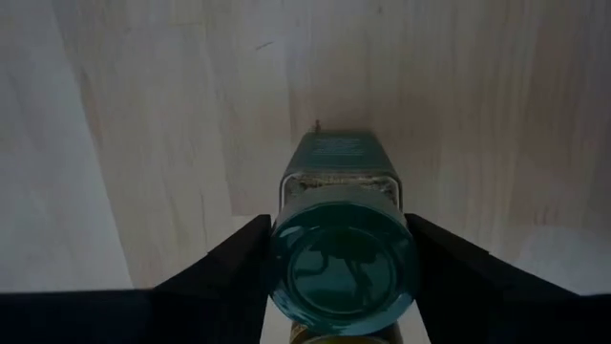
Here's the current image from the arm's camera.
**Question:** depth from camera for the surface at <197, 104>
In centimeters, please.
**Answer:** 18.1

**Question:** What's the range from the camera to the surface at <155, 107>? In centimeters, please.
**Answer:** 18.4

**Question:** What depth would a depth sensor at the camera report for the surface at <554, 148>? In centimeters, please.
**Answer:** 17.0

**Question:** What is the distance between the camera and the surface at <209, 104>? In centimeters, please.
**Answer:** 18.0

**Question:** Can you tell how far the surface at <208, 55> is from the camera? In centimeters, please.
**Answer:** 17.2

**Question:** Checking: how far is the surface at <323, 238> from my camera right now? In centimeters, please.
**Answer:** 8.0

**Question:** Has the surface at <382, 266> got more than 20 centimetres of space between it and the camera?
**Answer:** No.

